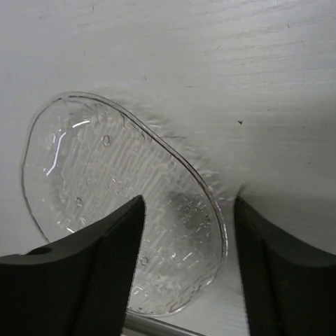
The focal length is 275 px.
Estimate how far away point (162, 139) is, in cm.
15.1
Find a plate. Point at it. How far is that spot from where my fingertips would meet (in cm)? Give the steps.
Where the fingertips would meet: pixel (188, 202), depth ≈ 14.9 cm
Plate: pixel (109, 195), depth ≈ 18.2 cm
Ahead = object depth - fingertip depth = 18.2 - 14.9 = 3.3 cm
Right of the fingertips ≈ -5.4 cm
Down from the fingertips ≈ -0.1 cm
Straight-line distance = sqrt(ahead^2 + right^2 + down^2) = sqrt(3.3^2 + (-5.4)^2 + (-0.1)^2) = 6.3 cm
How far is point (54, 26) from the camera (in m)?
0.15
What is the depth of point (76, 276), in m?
0.07
